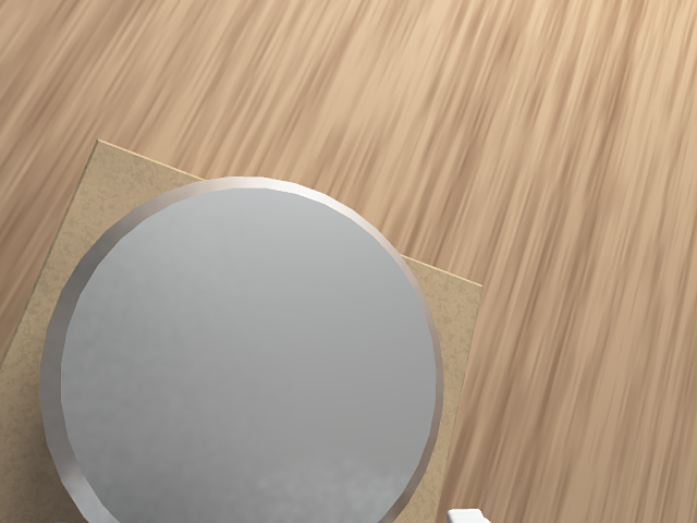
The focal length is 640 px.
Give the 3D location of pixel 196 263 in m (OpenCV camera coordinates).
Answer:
(-0.031, 0.000, 0.128)

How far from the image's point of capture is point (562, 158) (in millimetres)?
315

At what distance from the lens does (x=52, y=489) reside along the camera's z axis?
0.460 ft

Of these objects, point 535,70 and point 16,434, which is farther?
point 535,70

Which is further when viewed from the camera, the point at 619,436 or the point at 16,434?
the point at 619,436

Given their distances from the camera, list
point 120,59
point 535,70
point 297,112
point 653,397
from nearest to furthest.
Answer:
point 120,59
point 297,112
point 653,397
point 535,70

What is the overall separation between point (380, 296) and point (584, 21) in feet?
0.873

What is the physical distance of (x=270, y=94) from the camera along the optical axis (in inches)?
10.59

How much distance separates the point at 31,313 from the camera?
0.147 m

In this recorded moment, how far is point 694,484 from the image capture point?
0.297 meters

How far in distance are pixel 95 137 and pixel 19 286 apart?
0.063m

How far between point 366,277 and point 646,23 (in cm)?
29.7

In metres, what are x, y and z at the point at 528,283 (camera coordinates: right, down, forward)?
(0.080, 0.010, 0.292)

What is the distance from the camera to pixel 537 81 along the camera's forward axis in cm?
32.1

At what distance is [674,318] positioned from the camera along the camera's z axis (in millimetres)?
316

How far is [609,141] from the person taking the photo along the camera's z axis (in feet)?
1.074

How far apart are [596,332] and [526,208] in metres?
0.064
